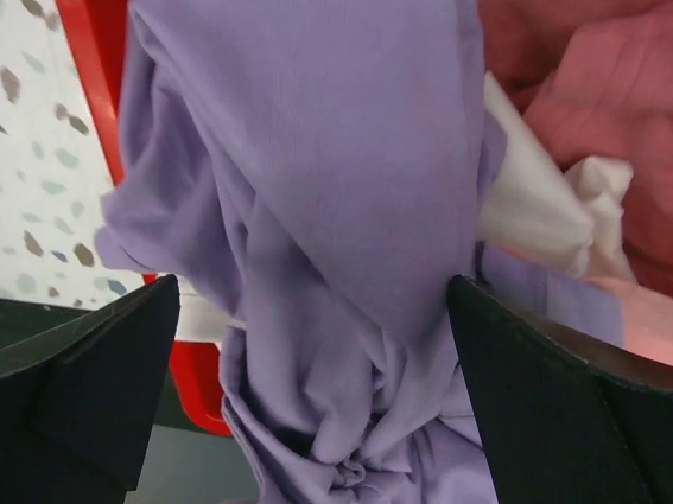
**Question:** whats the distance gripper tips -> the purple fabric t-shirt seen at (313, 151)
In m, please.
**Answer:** 0.042 m

